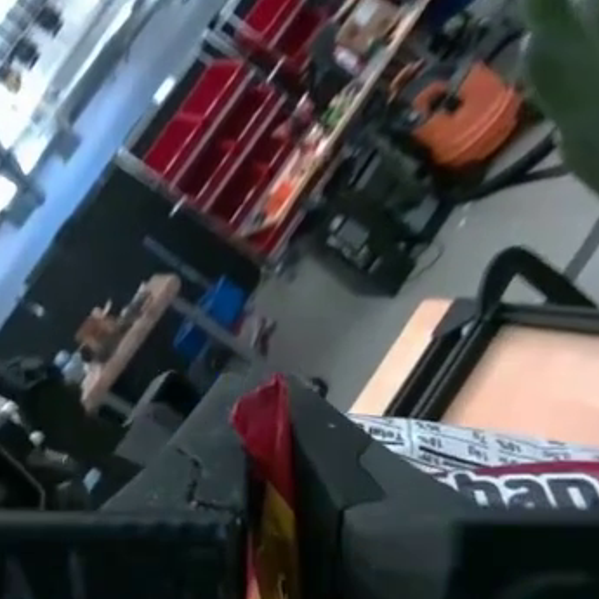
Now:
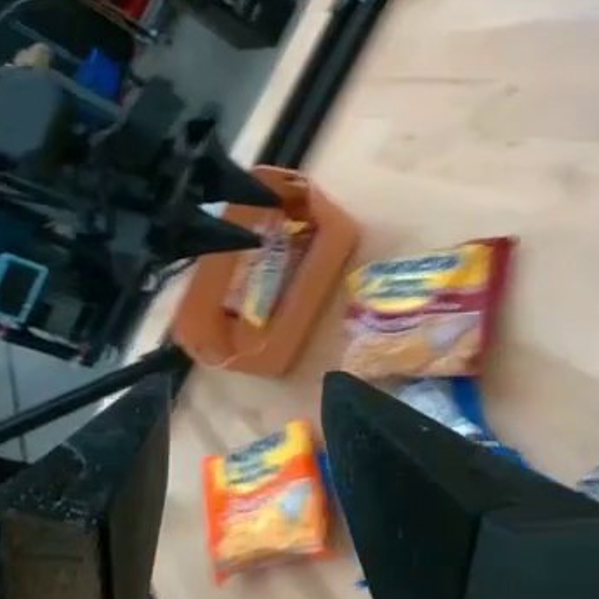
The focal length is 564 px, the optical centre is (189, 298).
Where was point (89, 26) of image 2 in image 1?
[222, 256]
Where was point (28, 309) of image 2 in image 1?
hidden
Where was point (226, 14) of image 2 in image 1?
[345, 264]
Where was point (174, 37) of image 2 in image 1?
[296, 274]
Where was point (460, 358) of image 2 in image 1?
out of view
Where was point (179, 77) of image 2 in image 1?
[299, 309]
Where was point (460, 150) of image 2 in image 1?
hidden
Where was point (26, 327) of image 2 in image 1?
hidden
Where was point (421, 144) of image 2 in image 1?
hidden
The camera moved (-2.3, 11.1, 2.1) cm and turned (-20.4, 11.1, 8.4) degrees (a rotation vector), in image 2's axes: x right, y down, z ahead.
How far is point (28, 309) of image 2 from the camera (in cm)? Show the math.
Match in image 1: hidden, so can't triangulate
Depth ≈ 270.2 cm
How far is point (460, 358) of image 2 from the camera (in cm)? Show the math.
Match in image 1: out of view, so can't triangulate
Depth ≈ 36.6 cm
